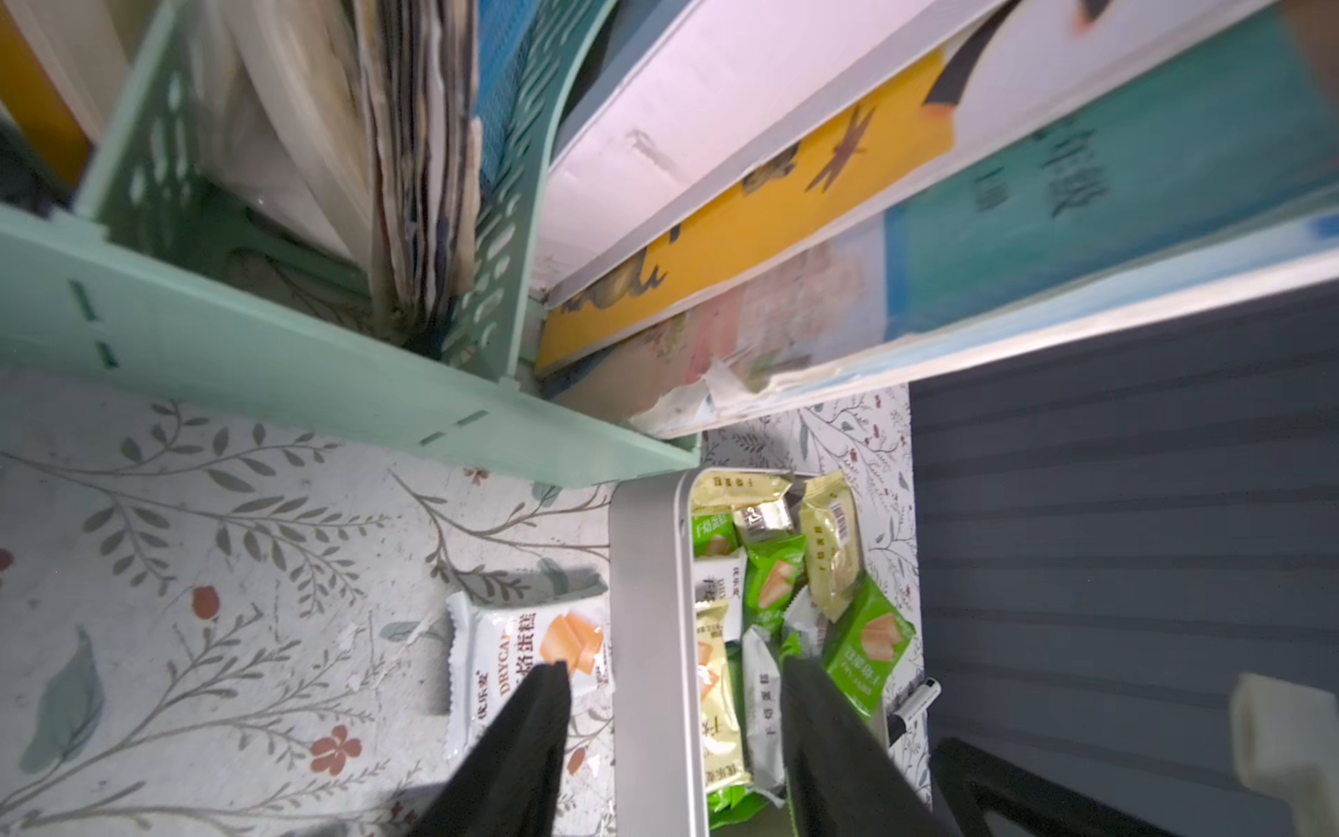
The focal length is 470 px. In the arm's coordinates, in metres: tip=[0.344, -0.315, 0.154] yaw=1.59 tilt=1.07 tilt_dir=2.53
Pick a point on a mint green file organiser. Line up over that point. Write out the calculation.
Mint green file organiser: pixel (118, 306)
Going straight down, the gripper lands at: (413, 635)
Gap right in the image ≈ -0.094 m
Gap up in the image ≈ 0.070 m
Image right, in the arm's axes = (cos(yaw), sin(yaw)) = (cos(1.59), sin(1.59)) = (-0.019, 1.000)
Image up, in the arm's axes = (-sin(yaw), cos(yaw)) = (-1.000, -0.019)
Move = gap right × image right + gap up × image up = -0.094 × (-0.019, 1.000) + 0.070 × (-1.000, -0.019) = (-0.068, -0.095) m
New position = tip + move = (0.344, -0.315) + (-0.068, -0.095) = (0.276, -0.410) m
Length of the move = √((-0.068)² + (-0.095)²) = 0.117 m
Lined up already (within 0.02 m)? 0.117 ≥ 0.02, so no
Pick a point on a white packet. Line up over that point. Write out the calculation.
White packet: pixel (504, 640)
Going straight down, the gripper lands at: (413, 635)
Gap right in the image ≈ 0.029 m
Gap up in the image ≈ -0.003 m
Image right, in the arm's axes = (cos(yaw), sin(yaw)) = (cos(1.59), sin(1.59)) = (-0.019, 1.000)
Image up, in the arm's axes = (-sin(yaw), cos(yaw)) = (-1.000, -0.019)
Move = gap right × image right + gap up × image up = 0.029 × (-0.019, 1.000) + (-0.003) × (-1.000, -0.019) = (0.002, 0.029) m
New position = tip + move = (0.344, -0.315) + (0.002, 0.029) = (0.346, -0.286) m
Length of the move = √(0.002² + 0.029²) = 0.029 m
Lined up already (within 0.02 m)? 0.029 ≥ 0.02, so no
